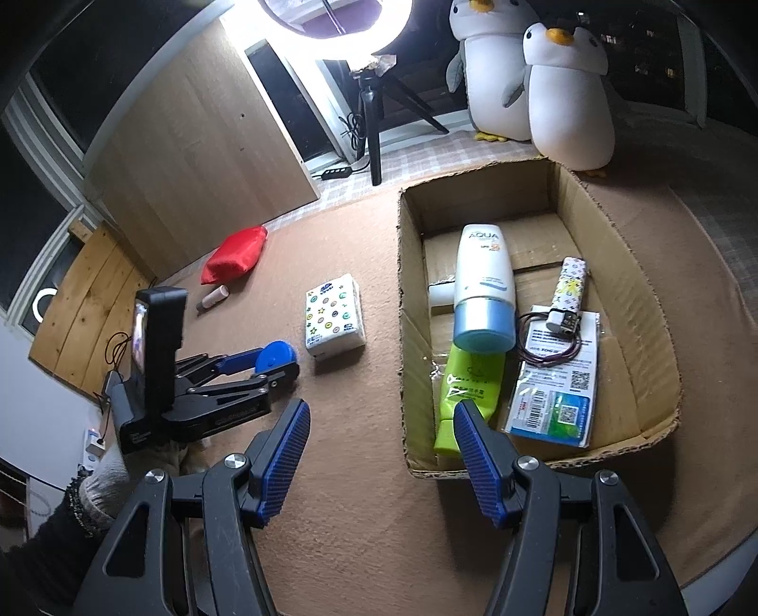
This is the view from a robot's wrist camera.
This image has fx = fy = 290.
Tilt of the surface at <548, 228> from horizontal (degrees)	2
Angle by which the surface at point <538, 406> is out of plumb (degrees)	84
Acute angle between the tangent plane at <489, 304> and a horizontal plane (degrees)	12
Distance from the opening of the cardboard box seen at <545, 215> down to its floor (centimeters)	5.8
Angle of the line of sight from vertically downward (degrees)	42
